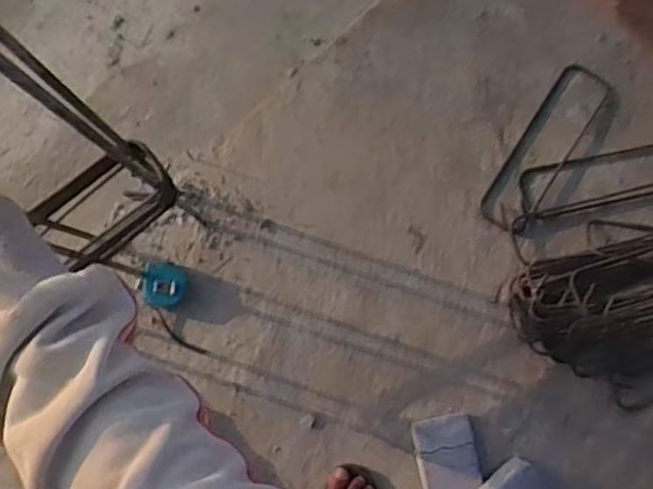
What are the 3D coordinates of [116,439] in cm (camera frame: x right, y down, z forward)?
(-9.7, 9.0, 31.6)

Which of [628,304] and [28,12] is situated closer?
[628,304]

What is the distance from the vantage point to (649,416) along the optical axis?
1.22m

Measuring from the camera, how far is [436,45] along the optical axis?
1319 mm

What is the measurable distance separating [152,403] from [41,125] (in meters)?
1.15

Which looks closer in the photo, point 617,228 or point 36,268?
point 36,268

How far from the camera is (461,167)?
128.8 cm

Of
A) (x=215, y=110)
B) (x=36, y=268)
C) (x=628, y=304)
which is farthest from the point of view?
(x=215, y=110)

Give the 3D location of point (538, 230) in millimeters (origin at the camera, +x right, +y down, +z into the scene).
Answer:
(393, -25, 1276)

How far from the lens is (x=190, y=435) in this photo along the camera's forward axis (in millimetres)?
332

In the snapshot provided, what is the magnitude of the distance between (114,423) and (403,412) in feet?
3.18

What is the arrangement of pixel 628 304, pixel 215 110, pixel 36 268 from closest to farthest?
pixel 36 268
pixel 628 304
pixel 215 110

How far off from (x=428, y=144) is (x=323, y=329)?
15.66 inches

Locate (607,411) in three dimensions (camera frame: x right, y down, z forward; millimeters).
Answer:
(505, 301, 1232)

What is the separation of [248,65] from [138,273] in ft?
1.49

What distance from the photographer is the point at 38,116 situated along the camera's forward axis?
4.370 feet

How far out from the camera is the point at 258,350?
1.25 m

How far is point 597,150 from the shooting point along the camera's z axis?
51.03 inches

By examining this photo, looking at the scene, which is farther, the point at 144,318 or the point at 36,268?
the point at 144,318

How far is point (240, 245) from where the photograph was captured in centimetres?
127.4

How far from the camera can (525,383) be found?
1.24m

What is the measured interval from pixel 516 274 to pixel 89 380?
3.379 ft

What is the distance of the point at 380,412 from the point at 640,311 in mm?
492
